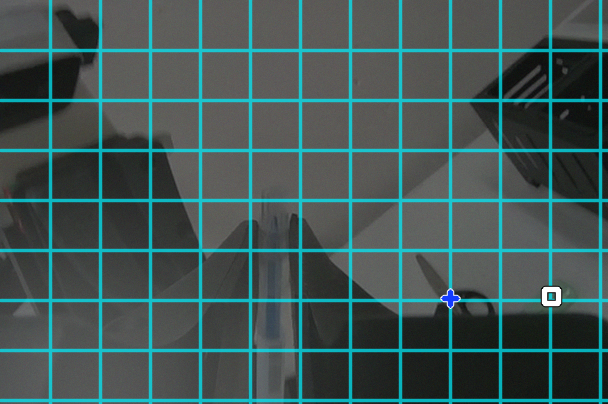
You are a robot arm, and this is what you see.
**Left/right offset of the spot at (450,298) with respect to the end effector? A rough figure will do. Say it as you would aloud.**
seven inches to the right

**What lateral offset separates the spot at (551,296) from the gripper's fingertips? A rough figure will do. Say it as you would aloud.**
nine inches to the right

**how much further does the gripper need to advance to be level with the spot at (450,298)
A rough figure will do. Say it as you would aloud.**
five inches

